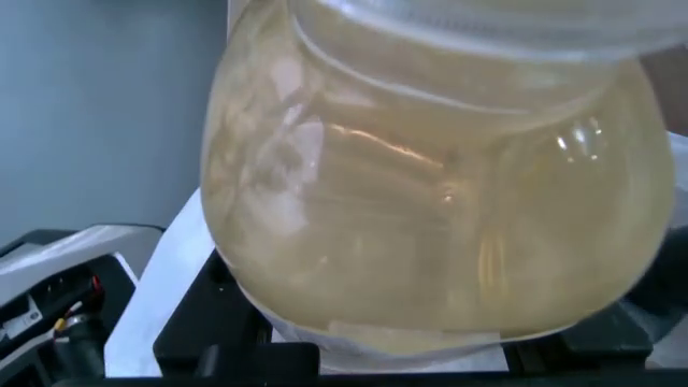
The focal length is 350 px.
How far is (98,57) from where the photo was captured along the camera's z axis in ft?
3.88

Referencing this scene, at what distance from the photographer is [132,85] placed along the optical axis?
114.6cm

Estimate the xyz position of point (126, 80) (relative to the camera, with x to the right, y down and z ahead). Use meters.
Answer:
(-0.716, -0.374, 1.152)

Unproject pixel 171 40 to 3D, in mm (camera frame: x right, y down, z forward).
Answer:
(-601, -537, 1224)

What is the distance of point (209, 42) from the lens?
122.8 cm

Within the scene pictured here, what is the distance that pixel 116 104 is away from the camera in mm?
1118

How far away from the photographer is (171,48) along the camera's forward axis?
121.0 cm

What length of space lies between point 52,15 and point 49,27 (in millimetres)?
60

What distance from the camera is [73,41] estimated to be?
3.948 ft

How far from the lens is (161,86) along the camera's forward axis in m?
1.15

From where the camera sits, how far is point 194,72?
1176 mm

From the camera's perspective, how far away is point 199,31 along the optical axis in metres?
1.24

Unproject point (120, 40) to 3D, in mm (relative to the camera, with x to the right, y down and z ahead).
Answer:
(-774, -534, 1214)
